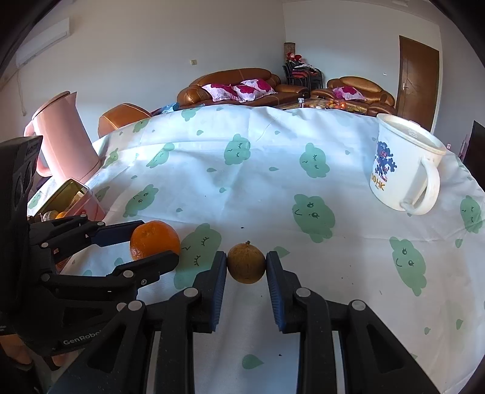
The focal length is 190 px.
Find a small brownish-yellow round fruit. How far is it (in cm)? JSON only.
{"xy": [246, 263], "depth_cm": 10.8}
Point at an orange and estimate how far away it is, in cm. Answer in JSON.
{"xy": [154, 237], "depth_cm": 13.8}
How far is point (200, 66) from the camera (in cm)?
219.1
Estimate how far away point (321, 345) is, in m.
0.044
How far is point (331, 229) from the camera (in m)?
0.165
